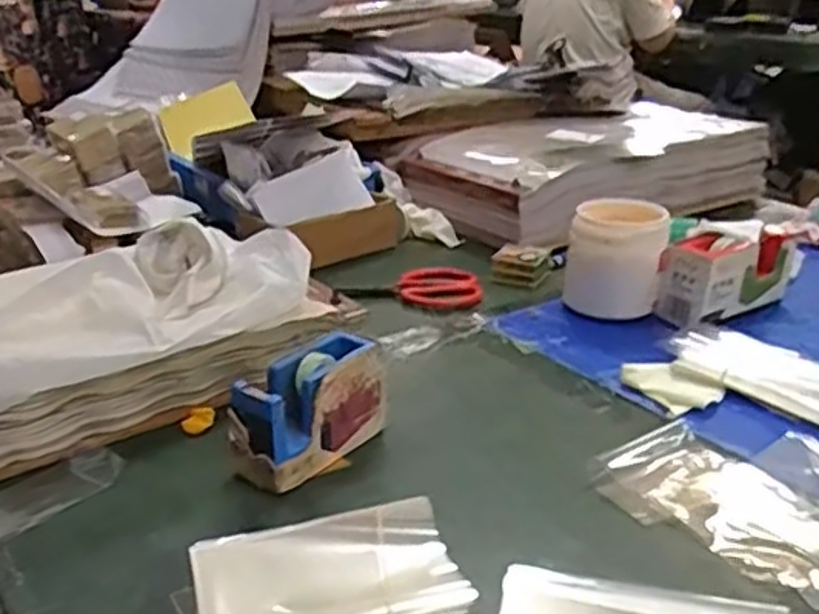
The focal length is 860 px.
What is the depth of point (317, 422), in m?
0.658
